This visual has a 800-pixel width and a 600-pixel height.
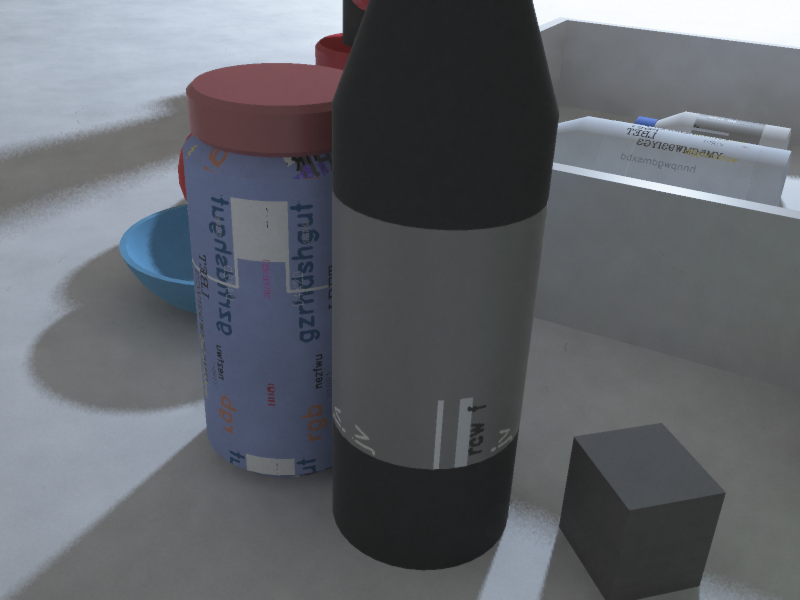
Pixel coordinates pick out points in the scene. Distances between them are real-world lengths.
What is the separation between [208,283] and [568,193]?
17.8 centimetres

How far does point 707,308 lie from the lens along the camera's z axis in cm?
36.6

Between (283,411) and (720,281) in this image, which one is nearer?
(283,411)

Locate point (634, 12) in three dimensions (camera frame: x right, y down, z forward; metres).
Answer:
(0.338, -0.415, 1.222)

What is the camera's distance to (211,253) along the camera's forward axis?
259 millimetres

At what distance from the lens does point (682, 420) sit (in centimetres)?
33.9

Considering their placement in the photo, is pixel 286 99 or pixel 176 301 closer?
pixel 286 99

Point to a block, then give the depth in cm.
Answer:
[639, 512], 23.8 cm

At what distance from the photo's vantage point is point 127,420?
325 millimetres

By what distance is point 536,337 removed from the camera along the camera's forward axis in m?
0.393

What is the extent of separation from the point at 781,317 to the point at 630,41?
0.408 metres

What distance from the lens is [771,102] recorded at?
662 mm

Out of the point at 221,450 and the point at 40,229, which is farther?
the point at 40,229

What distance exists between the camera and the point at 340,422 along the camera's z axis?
10.10 inches

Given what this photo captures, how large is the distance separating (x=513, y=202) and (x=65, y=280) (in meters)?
0.290

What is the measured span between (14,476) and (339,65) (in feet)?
1.773

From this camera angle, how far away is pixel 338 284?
236 mm

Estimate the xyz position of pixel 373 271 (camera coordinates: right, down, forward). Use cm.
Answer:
(-0.7, -0.7, 22.1)
